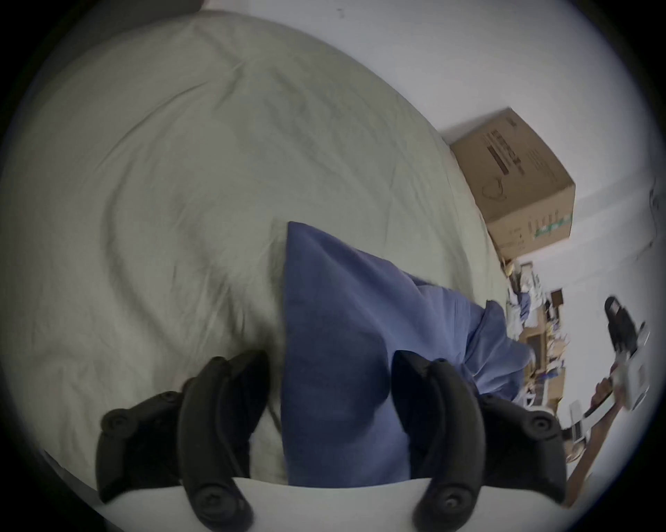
(1) Has point <445, 114> got more than 14 inches of space between it and the camera? (yes/no)
Solution: Yes
(2) Has point <496, 185> got more than 54 inches of space between it and the camera? (yes/no)
Solution: No
(3) Has point <188, 173> got more than 2 inches of space between it and the camera? (yes/no)
Solution: Yes
(4) Has point <258, 238> got more than 6 inches of space between it and the camera? (yes/no)
Solution: No
(5) Has point <229, 337> got more than 5.7 inches of space between it and the camera? (yes/no)
Solution: No
